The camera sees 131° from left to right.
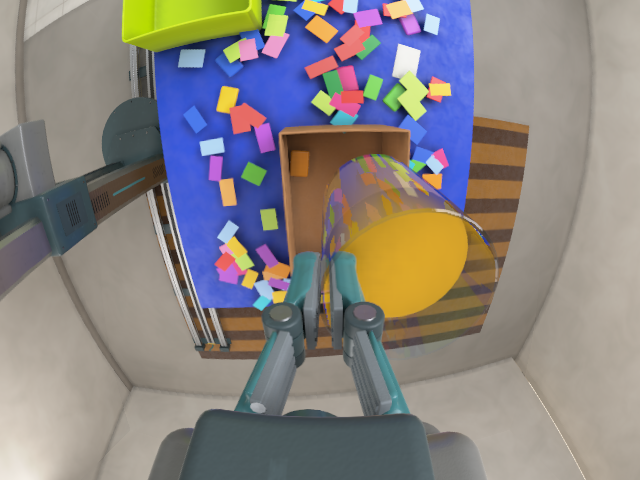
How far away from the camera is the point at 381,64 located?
1.854ft

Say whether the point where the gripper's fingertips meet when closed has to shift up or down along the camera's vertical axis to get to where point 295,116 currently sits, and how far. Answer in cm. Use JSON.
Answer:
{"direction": "up", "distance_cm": 31.2}

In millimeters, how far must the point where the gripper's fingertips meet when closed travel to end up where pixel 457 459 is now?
101

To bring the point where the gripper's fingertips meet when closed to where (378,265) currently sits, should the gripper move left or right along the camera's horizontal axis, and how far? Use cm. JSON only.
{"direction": "right", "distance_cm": 3.1}

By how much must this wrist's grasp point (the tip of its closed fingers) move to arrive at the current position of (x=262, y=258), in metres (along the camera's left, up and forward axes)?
(0.157, -0.027, 0.608)

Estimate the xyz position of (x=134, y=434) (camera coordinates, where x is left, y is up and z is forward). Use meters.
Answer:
(1.628, -1.707, 1.659)

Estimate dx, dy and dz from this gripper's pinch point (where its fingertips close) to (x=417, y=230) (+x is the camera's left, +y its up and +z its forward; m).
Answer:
(-0.051, 0.028, 0.013)

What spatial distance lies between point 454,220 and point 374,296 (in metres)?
0.066

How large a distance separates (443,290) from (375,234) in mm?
62

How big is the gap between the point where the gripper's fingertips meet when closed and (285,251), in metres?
0.638

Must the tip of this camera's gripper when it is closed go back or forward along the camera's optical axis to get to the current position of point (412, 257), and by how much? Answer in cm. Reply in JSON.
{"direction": "forward", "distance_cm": 2.1}

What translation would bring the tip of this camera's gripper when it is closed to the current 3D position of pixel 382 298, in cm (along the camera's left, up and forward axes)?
(-3.6, -1.3, 3.4)

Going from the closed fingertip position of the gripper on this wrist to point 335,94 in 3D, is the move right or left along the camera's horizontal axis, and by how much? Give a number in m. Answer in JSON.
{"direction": "right", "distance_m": 0.033}

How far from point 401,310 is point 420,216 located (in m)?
0.065

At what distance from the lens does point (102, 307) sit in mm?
1689

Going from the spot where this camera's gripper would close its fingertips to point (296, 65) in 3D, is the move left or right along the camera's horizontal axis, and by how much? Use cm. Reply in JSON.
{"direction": "left", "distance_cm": 5.6}

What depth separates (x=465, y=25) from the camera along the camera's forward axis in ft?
1.681

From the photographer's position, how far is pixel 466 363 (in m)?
2.228

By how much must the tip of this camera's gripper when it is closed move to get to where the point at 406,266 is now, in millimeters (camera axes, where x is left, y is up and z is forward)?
(-48, 8, 24)

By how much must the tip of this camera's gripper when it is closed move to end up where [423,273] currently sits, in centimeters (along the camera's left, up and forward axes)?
(-6.0, 0.3, 2.6)
